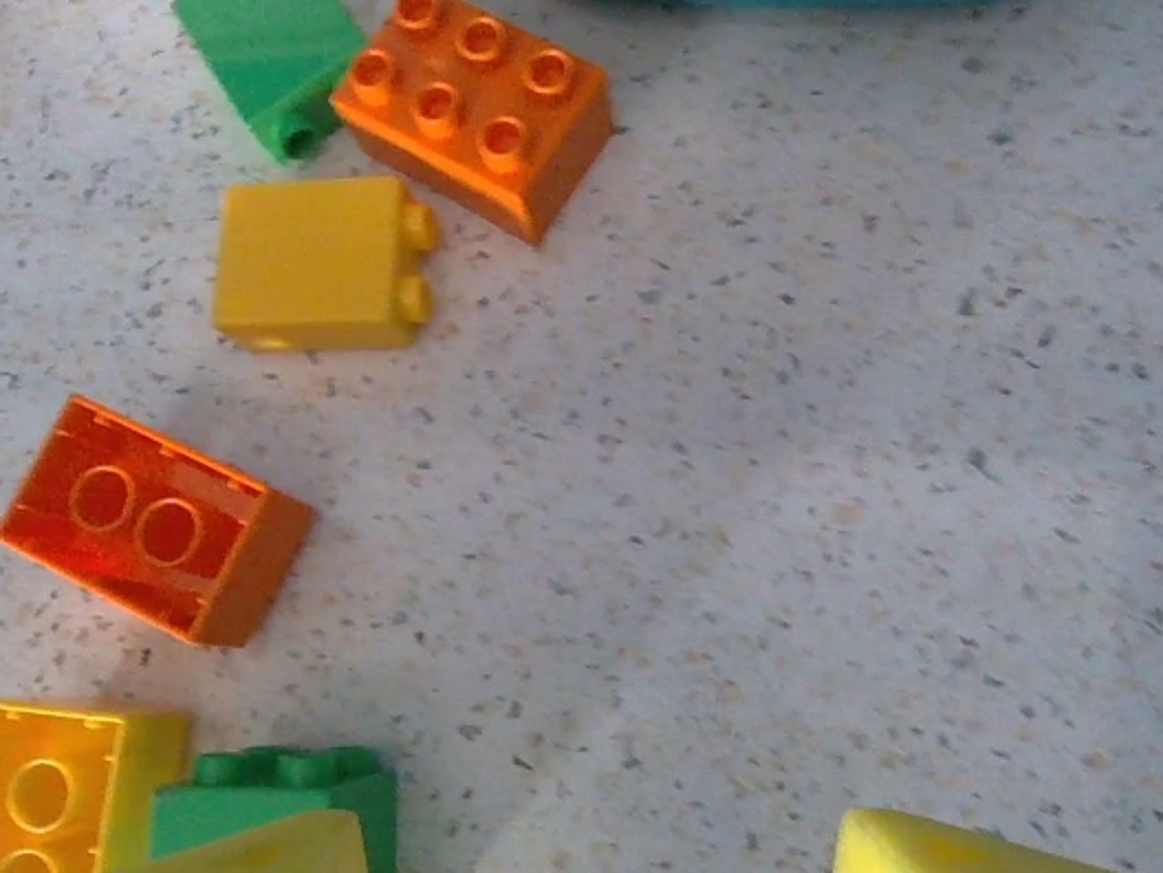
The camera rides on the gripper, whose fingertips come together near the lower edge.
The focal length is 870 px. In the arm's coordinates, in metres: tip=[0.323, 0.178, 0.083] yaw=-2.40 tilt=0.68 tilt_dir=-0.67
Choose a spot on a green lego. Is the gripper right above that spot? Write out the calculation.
Green lego: pixel (236, 790)
Where the gripper would land: (644, 796)
Error right in the image ≈ -0.065 m
Error up in the image ≈ 0.004 m
Image right, in the arm's axes = (cos(yaw), sin(yaw)) = (cos(-2.40), sin(-2.40)) = (-0.737, -0.675)
Image up, in the arm's axes = (-sin(yaw), cos(yaw)) = (0.675, -0.737)
Move = error right × image right + error up × image up = -0.065 × (-0.737, -0.675) + 0.004 × (0.675, -0.737) = (0.051, 0.041) m
Goal = tip + move = (0.323, 0.178) + (0.051, 0.041) = (0.374, 0.219) m
Distance to move = √(0.051² + 0.041²) = 0.065 m
Lined up (within 0.02 m)? 0.065 ≥ 0.02, so no
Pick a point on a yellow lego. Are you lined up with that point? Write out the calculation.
Yellow lego: pixel (320, 259)
Where the gripper would land: (644, 796)
Error right in the image ≈ -0.061 m
Error up in the image ≈ 0.105 m
Image right, in the arm's axes = (cos(yaw), sin(yaw)) = (cos(-2.40), sin(-2.40)) = (-0.737, -0.675)
Image up, in the arm's axes = (-sin(yaw), cos(yaw)) = (0.675, -0.737)
Move = error right × image right + error up × image up = -0.061 × (-0.737, -0.675) + 0.105 × (0.675, -0.737) = (0.116, -0.036) m
Goal = tip + move = (0.323, 0.178) + (0.116, -0.036) = (0.439, 0.142) m
Distance to move = √(0.116² + (-0.036)²) = 0.121 m
Lined up (within 0.02 m)? 0.121 ≥ 0.02, so no
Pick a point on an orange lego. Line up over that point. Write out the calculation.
Orange lego: pixel (457, 95)
Where the gripper would land: (644, 796)
Error right in the image ≈ -0.031 m
Error up in the image ≈ 0.132 m
Image right, in the arm's axes = (cos(yaw), sin(yaw)) = (cos(-2.40), sin(-2.40)) = (-0.737, -0.675)
Image up, in the arm's axes = (-sin(yaw), cos(yaw)) = (0.675, -0.737)
Move = error right × image right + error up × image up = -0.031 × (-0.737, -0.675) + 0.132 × (0.675, -0.737) = (0.112, -0.076) m
Goal = tip + move = (0.323, 0.178) + (0.112, -0.076) = (0.435, 0.102) m
Distance to move = √(0.112² + (-0.076)²) = 0.135 m
Already lined up (within 0.02 m)? 0.135 ≥ 0.02, so no
